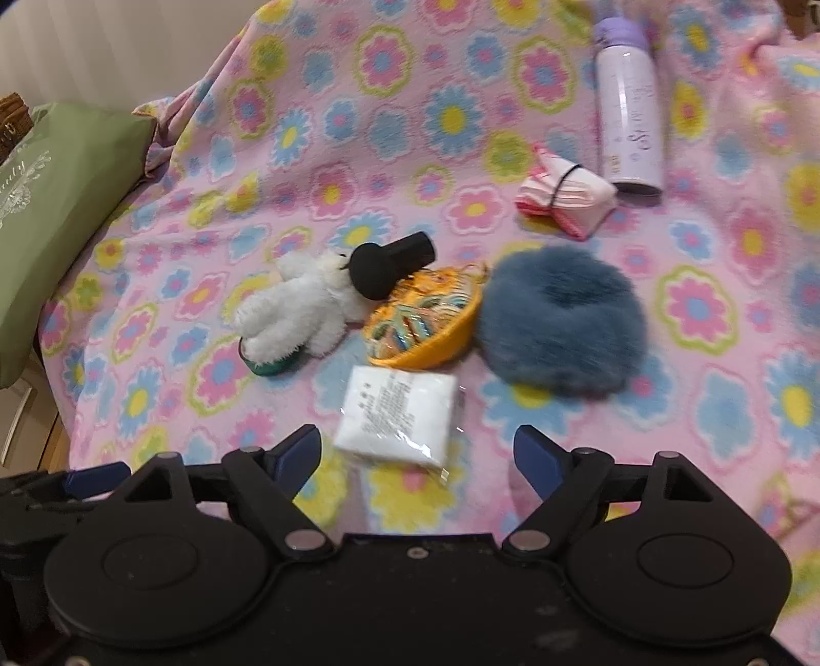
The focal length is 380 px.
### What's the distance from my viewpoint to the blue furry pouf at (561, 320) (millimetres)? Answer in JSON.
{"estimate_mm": 195}

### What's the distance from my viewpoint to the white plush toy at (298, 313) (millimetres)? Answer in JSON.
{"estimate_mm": 250}

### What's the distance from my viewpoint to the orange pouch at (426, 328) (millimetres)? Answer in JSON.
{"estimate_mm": 212}

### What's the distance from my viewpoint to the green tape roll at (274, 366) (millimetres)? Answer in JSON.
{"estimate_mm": 264}

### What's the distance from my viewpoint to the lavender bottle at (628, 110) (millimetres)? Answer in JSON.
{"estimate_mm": 270}

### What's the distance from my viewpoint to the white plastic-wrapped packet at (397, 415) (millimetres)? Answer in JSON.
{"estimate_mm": 189}

